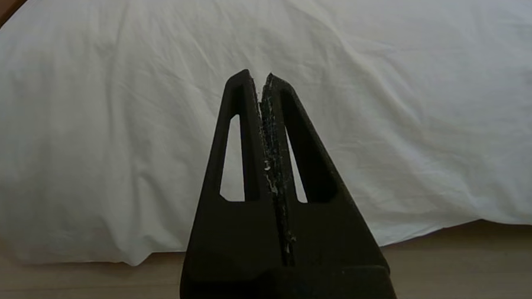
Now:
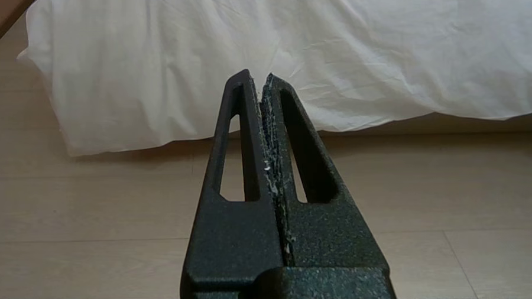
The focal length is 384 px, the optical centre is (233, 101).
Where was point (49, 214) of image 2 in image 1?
out of view
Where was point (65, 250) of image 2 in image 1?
out of view
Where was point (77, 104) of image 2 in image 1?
[19, 216]
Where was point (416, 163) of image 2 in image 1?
[464, 266]
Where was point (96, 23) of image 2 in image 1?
[37, 119]
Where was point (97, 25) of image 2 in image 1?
[38, 121]
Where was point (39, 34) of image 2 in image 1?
out of view
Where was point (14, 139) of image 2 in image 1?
out of view
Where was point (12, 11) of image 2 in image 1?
out of view
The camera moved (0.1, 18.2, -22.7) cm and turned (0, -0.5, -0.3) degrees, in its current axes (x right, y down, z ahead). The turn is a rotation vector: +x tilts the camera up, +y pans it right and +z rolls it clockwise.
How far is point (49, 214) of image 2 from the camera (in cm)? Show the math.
In image 1: out of view, so can't triangulate
Depth ≈ 91.1 cm
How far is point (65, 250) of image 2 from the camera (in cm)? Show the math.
In image 1: out of view, so can't triangulate
Depth ≈ 83.6 cm
